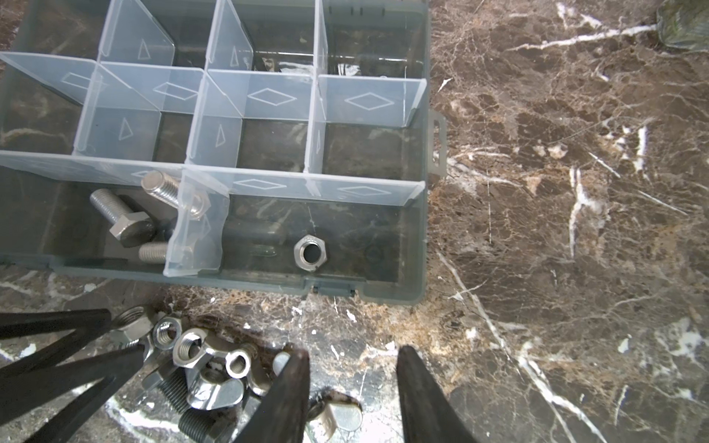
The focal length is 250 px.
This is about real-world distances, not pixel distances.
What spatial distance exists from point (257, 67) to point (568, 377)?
13.52 inches

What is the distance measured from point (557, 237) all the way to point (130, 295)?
1.121 ft

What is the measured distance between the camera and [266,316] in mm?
192

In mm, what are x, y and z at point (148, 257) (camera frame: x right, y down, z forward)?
(-153, 26, 184)

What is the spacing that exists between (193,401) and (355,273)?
0.443ft

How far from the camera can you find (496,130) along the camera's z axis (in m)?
0.21

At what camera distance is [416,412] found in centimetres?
6.9

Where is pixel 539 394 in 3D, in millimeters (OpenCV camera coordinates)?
(135, 119, 181)

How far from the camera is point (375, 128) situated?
0.705 feet

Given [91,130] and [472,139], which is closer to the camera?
[91,130]

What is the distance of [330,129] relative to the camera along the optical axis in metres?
0.21

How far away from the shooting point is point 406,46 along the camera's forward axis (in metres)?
0.21

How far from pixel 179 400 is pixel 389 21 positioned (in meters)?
0.30

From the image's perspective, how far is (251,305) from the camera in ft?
0.64

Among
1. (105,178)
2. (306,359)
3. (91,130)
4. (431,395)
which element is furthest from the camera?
(105,178)

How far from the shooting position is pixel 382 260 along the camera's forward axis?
0.20 m

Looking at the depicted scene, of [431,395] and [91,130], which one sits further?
[91,130]
